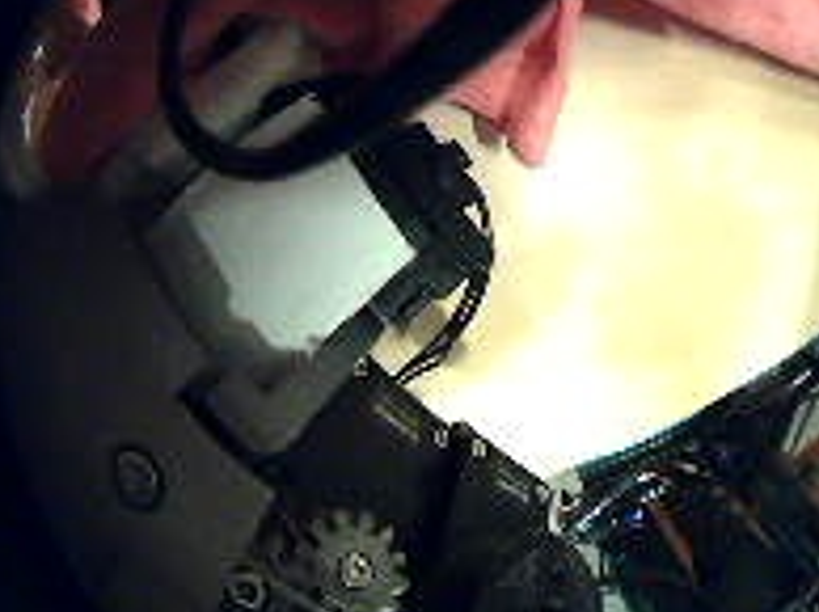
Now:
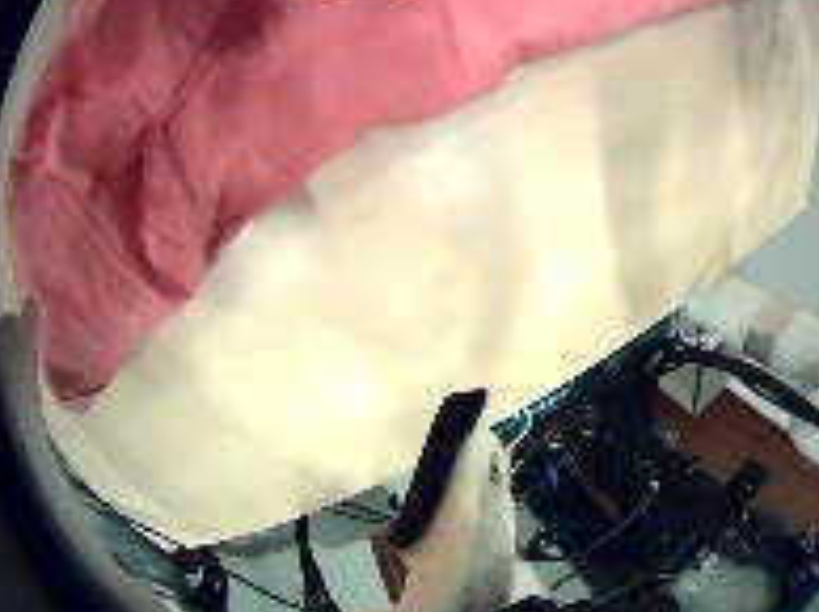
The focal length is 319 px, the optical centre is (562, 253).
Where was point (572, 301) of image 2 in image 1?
[760, 249]
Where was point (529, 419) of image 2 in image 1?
[632, 448]
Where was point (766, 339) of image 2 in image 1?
out of view
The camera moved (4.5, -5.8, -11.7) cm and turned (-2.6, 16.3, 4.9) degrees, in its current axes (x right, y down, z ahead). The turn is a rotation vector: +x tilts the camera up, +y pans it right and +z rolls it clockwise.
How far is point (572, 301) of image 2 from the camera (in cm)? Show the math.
In image 1: (760, 249)
Lens distortion: too large to triangulate
Estimated depth: about 28.2 cm
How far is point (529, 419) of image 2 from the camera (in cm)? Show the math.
In image 1: (632, 448)
Lens distortion: too large to triangulate
Estimated depth: about 39.4 cm
